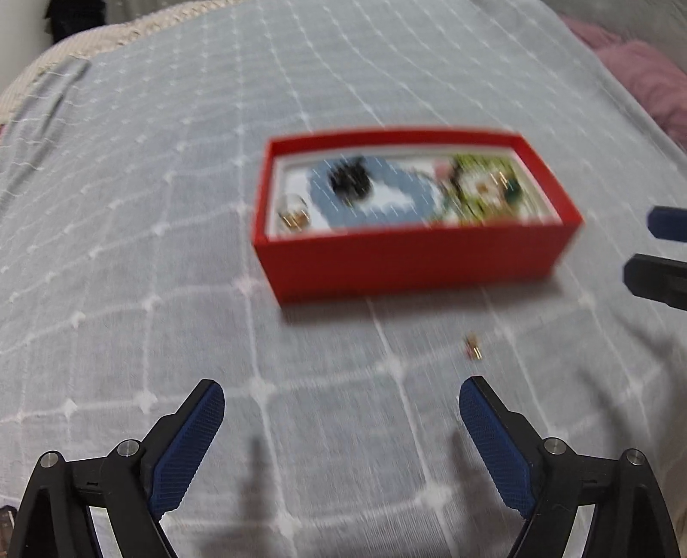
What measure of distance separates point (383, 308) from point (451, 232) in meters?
0.06

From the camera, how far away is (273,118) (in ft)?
1.01

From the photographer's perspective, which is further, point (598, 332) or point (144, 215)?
point (144, 215)

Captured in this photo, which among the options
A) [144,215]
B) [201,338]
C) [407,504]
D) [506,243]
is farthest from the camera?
[144,215]

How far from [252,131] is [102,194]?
7.47 inches

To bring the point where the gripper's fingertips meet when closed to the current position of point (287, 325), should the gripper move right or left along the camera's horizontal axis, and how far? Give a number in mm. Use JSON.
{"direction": "left", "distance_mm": 31}

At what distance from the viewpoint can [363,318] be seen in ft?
0.57

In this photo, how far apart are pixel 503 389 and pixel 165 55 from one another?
882 mm

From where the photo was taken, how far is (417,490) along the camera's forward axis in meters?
0.12

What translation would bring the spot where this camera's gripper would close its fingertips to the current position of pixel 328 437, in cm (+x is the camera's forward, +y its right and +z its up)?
(0.7, -0.7, -3.6)

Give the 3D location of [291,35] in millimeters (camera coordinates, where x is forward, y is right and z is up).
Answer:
(500, -110, 537)

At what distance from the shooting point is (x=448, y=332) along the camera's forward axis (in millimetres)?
166

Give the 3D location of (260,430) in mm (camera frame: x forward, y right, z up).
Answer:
(140, -41, -70)

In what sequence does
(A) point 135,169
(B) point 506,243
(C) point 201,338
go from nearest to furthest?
(B) point 506,243, (C) point 201,338, (A) point 135,169

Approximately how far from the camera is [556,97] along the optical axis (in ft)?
1.15

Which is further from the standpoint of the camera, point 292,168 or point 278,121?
point 278,121

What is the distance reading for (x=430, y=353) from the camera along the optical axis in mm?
160

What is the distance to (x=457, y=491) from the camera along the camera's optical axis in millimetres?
118

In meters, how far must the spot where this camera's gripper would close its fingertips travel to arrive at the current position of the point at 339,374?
0.03

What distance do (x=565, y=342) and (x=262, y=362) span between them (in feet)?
0.58

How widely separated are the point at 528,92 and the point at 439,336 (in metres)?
0.45

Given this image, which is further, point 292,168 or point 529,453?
point 292,168

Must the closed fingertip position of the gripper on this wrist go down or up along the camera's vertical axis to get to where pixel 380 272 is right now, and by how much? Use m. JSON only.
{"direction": "up", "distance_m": 0.043}

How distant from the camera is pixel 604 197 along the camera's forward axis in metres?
0.22

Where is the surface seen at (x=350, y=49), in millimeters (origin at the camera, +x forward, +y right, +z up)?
(469, 13, 452)

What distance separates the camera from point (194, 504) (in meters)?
0.12
